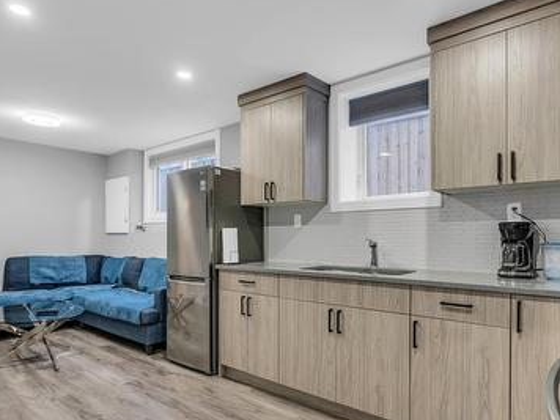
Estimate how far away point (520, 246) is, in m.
2.158
